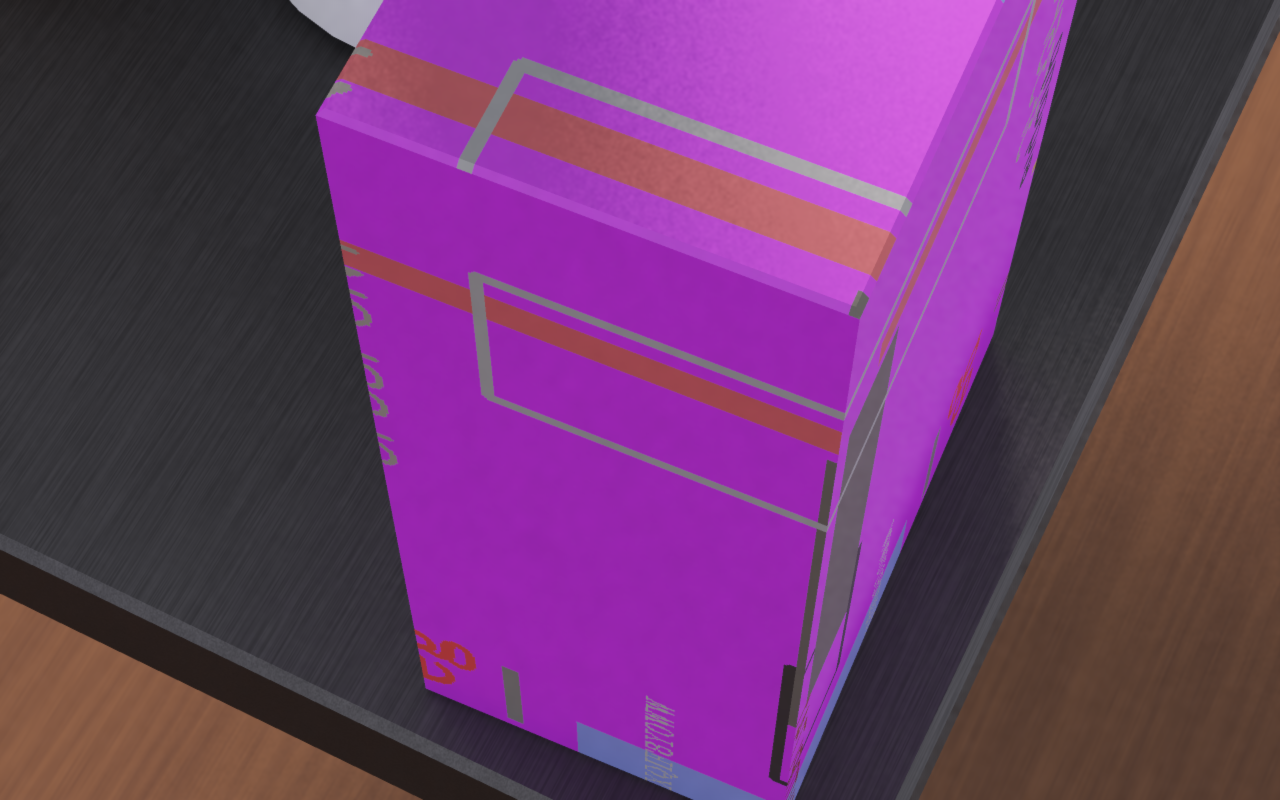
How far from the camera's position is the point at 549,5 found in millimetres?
292

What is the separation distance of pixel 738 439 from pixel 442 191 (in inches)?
1.90

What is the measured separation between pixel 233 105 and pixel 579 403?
0.194 metres

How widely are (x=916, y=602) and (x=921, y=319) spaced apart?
0.390 feet

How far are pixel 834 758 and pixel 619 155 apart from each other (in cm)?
17.6

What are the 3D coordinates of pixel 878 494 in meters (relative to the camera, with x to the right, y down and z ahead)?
(0.034, 0.013, 0.370)

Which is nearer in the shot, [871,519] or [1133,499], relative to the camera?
[871,519]

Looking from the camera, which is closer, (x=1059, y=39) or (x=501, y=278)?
(x=501, y=278)

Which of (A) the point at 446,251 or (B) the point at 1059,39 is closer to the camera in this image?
(A) the point at 446,251

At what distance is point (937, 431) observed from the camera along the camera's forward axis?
0.429m

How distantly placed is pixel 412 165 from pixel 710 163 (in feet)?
0.107

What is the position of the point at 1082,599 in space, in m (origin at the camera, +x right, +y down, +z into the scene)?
(0.241, 0.109, 1.431)

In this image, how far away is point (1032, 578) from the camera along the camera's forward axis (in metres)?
1.437

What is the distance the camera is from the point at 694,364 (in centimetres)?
29.9

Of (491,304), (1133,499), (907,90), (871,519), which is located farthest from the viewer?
(1133,499)

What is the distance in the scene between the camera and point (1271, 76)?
1.590m

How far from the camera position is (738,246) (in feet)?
0.911

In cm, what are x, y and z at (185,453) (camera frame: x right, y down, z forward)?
(-7.9, 0.9, 45.9)

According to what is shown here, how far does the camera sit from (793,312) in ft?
0.916

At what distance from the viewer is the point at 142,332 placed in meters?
0.470

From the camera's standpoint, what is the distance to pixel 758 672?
0.370 metres

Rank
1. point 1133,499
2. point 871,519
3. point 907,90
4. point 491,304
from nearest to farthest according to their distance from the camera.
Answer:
1. point 907,90
2. point 491,304
3. point 871,519
4. point 1133,499

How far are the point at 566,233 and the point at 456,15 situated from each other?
0.028 metres
